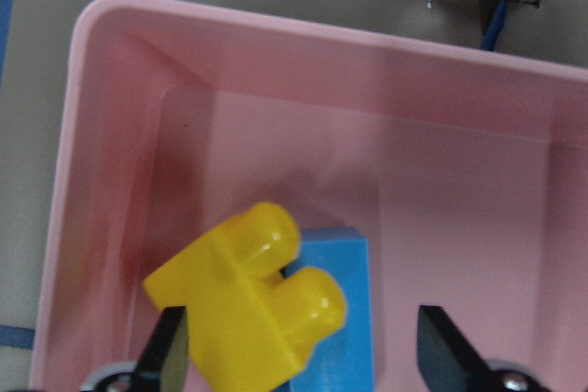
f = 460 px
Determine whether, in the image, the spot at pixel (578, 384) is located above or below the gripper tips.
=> Below.
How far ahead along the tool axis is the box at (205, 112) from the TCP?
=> ~8.4 centimetres.
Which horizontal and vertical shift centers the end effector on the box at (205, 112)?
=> Left: 4.7 centimetres / up: 7.0 centimetres.
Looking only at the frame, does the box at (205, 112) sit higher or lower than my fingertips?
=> Higher.
